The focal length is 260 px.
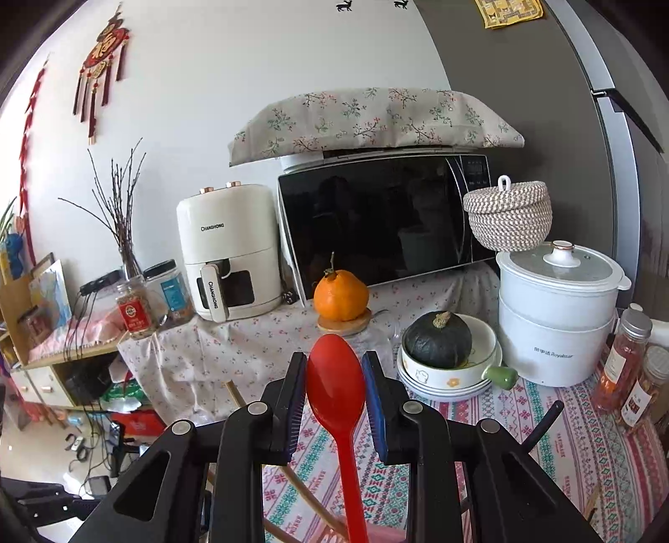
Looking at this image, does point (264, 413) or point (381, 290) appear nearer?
point (264, 413)

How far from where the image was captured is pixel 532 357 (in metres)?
0.285

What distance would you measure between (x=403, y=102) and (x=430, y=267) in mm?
340

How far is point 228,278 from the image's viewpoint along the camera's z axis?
0.505m

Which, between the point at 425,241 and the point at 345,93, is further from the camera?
the point at 425,241

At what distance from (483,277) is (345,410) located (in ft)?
1.989

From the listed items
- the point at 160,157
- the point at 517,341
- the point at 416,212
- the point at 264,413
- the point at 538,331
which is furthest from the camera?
the point at 160,157

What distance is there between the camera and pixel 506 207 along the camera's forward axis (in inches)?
12.07

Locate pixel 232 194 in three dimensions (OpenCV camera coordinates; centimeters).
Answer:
(-21.2, -20.3, 46.8)

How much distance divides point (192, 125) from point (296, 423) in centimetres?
89.0

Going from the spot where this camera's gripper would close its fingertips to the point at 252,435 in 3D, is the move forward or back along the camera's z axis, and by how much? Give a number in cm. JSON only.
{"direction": "back", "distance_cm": 6.4}

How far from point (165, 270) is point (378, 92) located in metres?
0.603

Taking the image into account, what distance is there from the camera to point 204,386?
1.786 ft

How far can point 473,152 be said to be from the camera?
439mm

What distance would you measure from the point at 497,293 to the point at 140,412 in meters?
1.177

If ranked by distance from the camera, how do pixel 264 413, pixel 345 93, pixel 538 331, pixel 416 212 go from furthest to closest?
pixel 416 212, pixel 345 93, pixel 538 331, pixel 264 413

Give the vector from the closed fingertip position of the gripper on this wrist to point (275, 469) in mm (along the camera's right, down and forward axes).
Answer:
(-82, 195, 147)

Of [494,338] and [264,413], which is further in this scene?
[494,338]

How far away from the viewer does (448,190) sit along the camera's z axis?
0.454m

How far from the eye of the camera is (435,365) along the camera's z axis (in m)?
0.322

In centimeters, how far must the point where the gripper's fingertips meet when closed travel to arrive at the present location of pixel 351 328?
23.1

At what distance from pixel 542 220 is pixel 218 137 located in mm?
842

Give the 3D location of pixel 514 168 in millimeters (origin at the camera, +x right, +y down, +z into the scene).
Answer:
(490, -346, 524)

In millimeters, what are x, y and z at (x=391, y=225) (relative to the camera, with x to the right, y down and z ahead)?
(105, -130, 471)

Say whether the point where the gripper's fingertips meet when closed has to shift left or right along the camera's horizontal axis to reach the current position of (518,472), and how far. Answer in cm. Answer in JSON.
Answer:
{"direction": "right", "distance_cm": 5.0}

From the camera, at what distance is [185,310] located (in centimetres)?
55.2

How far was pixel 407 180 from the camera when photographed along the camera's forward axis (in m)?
0.440
